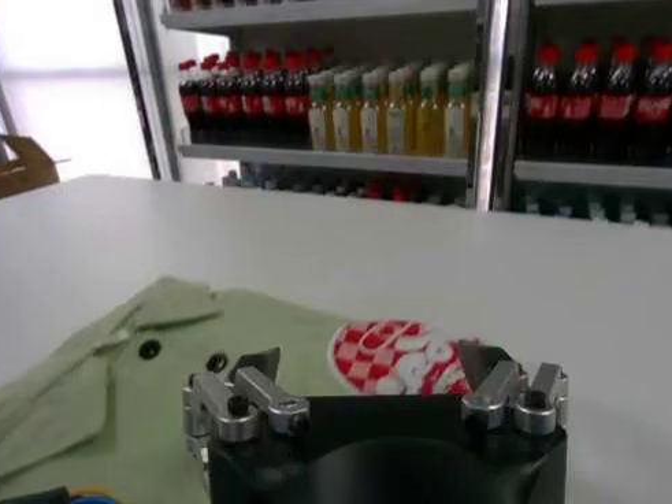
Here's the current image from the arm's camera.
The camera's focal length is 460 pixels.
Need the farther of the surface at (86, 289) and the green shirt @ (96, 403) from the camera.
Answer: the surface at (86, 289)
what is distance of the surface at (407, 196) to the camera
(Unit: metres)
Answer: 1.240 m
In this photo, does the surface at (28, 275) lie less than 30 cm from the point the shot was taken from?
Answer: no
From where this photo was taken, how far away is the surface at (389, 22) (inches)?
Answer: 51.1 in
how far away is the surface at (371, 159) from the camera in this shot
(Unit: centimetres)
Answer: 114.5 cm
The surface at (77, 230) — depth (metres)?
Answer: 0.608 m
